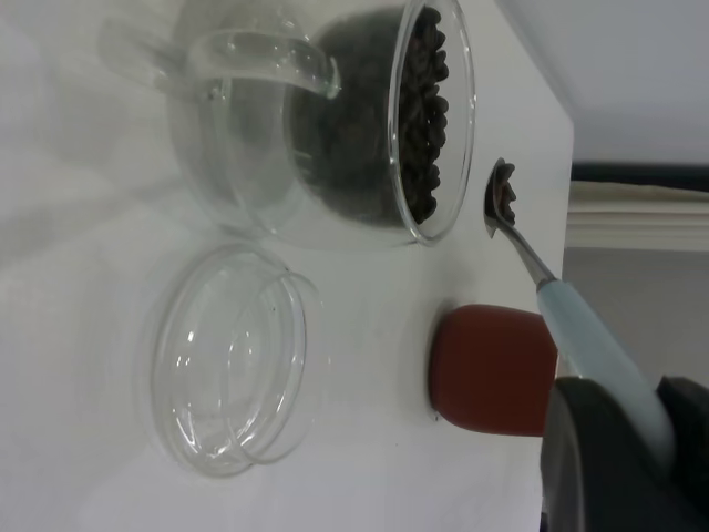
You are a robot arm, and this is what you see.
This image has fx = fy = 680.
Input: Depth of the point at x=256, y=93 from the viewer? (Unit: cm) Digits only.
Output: 24.3
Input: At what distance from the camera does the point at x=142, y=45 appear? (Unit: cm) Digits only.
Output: 22.4
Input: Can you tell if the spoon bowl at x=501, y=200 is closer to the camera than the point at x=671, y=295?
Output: Yes.
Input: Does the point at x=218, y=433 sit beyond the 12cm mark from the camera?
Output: Yes.
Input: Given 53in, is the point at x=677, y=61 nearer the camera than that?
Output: Yes.
